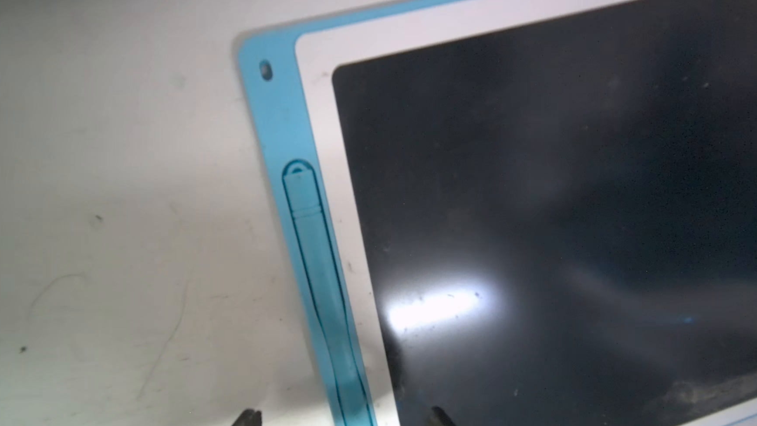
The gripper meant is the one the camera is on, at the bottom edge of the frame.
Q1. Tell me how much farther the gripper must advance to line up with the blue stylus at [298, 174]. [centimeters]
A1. 3.0 cm

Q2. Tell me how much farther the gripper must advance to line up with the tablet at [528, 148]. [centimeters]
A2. 4.3 cm

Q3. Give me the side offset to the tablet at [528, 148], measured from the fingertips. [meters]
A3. 0.063 m to the right

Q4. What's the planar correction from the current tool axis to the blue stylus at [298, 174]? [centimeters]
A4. 1.4 cm to the left / 6.8 cm up

